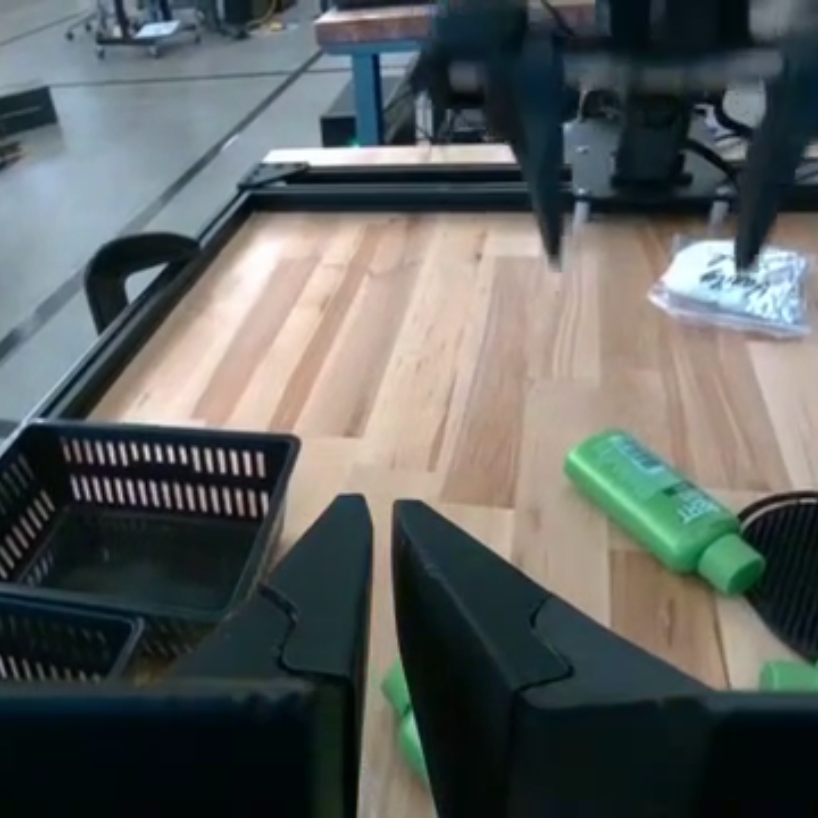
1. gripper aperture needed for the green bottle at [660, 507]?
1.4 inches
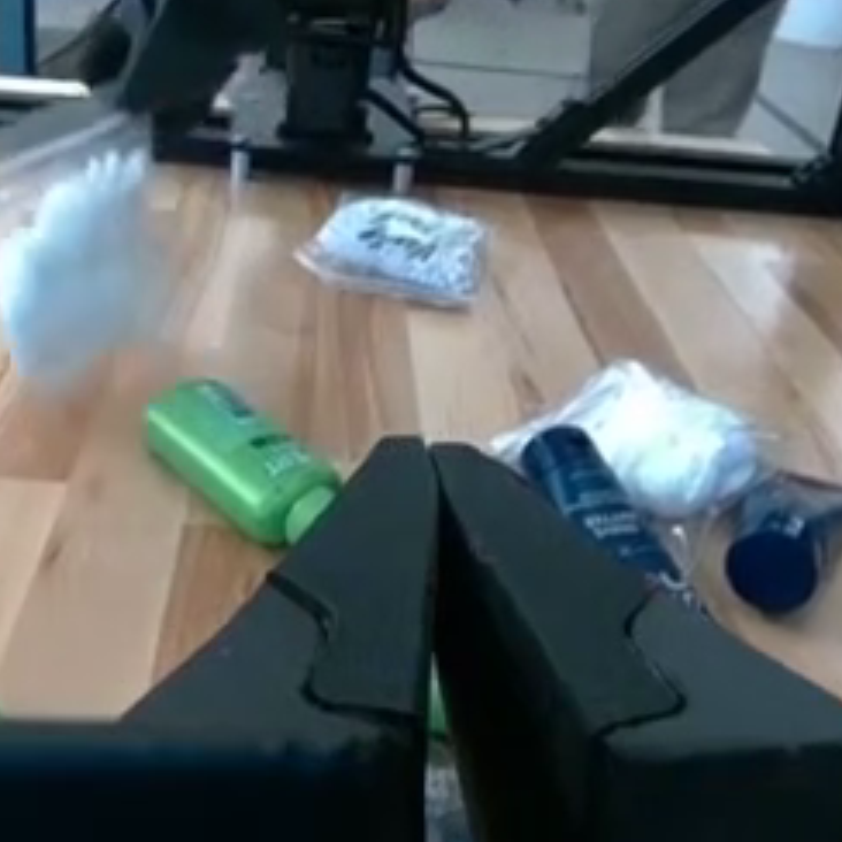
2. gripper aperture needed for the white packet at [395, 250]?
3.5 inches
